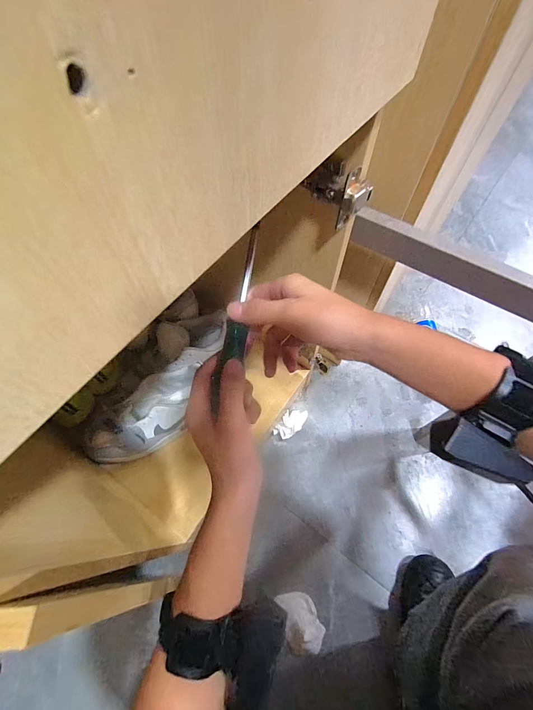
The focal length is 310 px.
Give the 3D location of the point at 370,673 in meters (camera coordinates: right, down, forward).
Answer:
(0.165, 0.507, 0.499)

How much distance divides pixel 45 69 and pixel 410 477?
0.749m

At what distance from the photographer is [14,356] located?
87 millimetres

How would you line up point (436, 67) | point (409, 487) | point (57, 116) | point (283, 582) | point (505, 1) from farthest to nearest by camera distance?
point (409, 487)
point (283, 582)
point (436, 67)
point (505, 1)
point (57, 116)

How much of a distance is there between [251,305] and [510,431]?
0.741 feet

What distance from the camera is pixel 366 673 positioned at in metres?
0.501

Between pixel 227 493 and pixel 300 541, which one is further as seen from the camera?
pixel 300 541

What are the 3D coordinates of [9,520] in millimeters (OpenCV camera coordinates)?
(-176, 113, 215)

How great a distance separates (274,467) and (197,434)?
1.344 feet

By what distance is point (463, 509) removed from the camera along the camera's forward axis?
61.7cm

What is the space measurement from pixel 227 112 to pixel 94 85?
4.9 cm

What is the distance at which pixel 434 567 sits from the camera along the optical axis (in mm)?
553

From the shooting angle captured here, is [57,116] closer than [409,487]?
Yes

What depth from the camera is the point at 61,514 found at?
28.3 centimetres

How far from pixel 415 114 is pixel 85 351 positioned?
386mm

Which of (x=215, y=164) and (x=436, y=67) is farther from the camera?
(x=436, y=67)

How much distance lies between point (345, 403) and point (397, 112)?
541 millimetres

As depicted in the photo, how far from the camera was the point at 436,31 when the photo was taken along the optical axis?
270mm

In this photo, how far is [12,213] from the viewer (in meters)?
0.070

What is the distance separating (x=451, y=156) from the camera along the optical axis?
0.856 meters

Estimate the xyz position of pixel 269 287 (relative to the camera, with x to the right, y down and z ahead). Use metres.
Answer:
(0.003, -0.062, 0.291)

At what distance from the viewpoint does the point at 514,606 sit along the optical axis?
0.727 ft

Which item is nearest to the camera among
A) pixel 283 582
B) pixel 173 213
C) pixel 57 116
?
pixel 57 116
